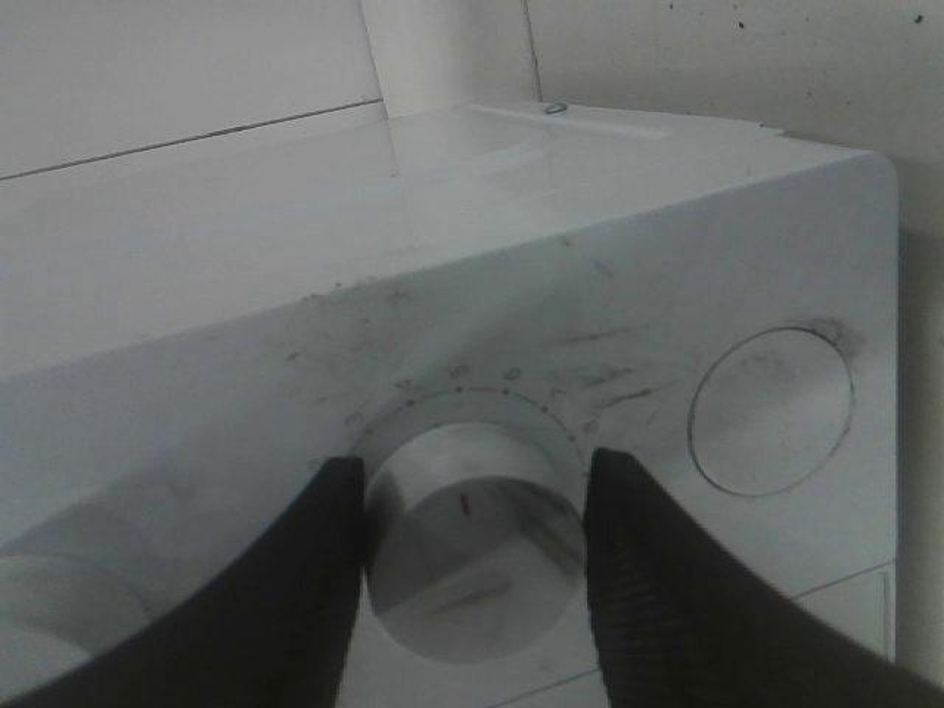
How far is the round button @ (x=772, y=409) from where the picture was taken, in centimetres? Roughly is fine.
14 centimetres
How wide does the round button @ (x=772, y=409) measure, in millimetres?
35 millimetres
